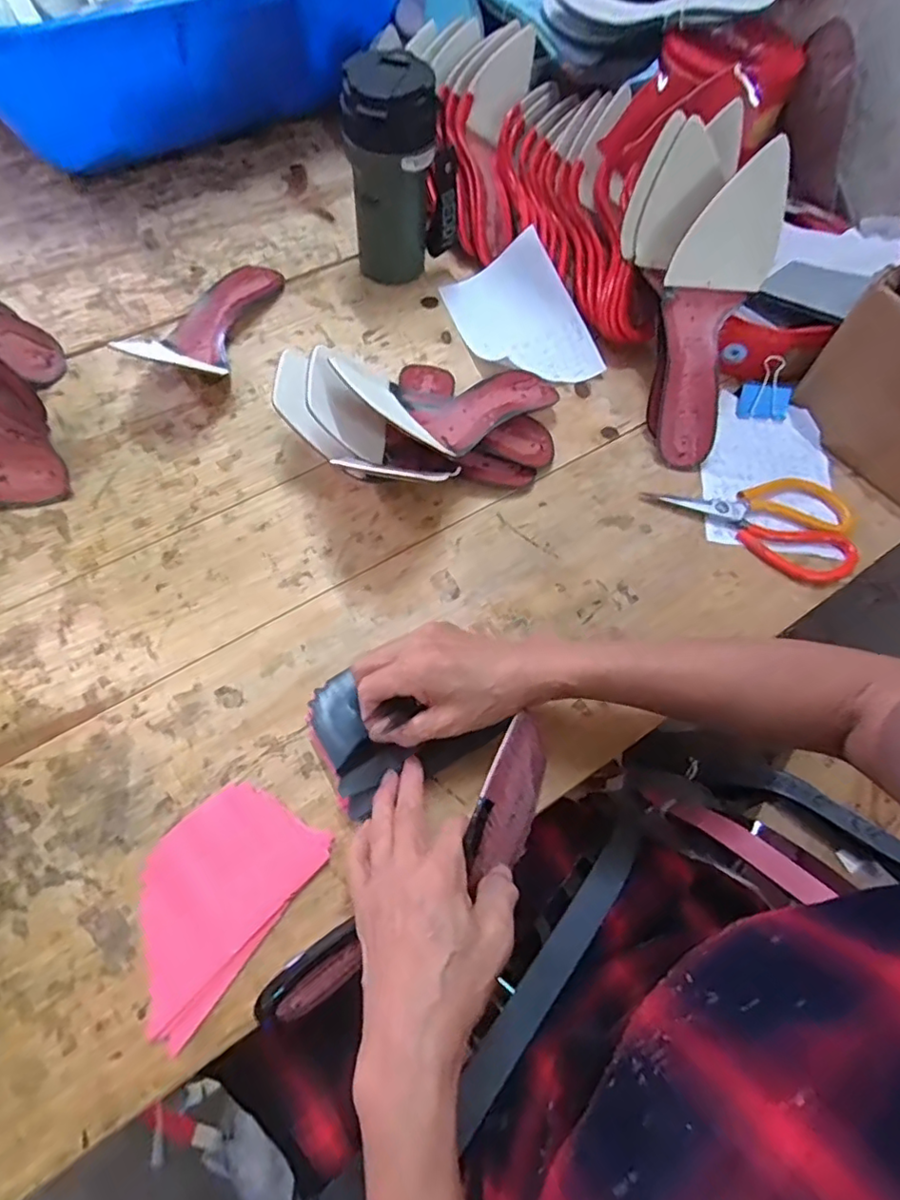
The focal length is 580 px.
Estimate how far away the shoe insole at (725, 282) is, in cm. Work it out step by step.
Edges: (777, 136), (665, 467)
True size ≈ 32.5 cm
Apparent size = √((777 - 665)² + (467 - 136)²) = 349 px
Distance from the camera = focal length · true size / apparent size = 580 · 32.5 / 349 = 54.0 cm
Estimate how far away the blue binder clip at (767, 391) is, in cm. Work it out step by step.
Edges: (770, 355), (770, 420)
True size ≈ 6.7 cm
Apparent size = 420 - 355 = 65 px
Distance from the camera = focal length · true size / apparent size = 580 · 6.7 / 65 = 59.8 cm
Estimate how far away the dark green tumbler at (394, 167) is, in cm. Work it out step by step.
Edges: (388, 50), (388, 286)
True size ≈ 24.2 cm
Apparent size = 286 - 50 = 236 px
Distance from the camera = focal length · true size / apparent size = 580 · 24.2 / 236 = 59.5 cm
